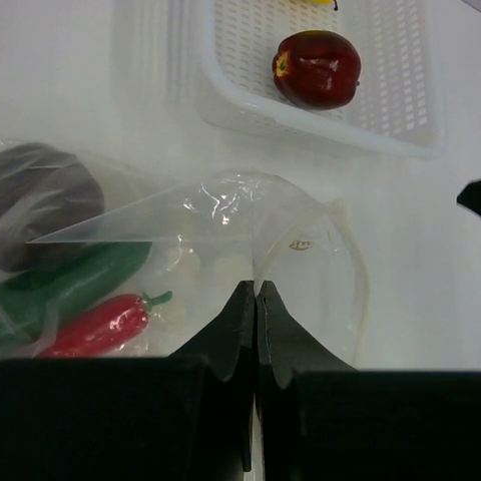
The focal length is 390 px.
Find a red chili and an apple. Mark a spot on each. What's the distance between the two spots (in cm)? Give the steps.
Red chili: pixel (98, 326), depth ≈ 27.5 cm
Apple: pixel (317, 68), depth ≈ 36.9 cm
Offset in the image plane ≈ 28.0 cm
Depth offset = 36.9 - 27.5 = 9.4 cm
Distance = √(offset in the image plane² + depth offset²) = √(28.0² + 9.4²) = 29.5 cm
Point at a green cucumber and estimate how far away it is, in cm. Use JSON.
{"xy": [53, 286], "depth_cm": 26.5}
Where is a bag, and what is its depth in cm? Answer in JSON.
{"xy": [228, 210], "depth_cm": 37.1}
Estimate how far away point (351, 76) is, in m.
0.386
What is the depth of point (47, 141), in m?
0.306
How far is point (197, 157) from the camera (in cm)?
36.6
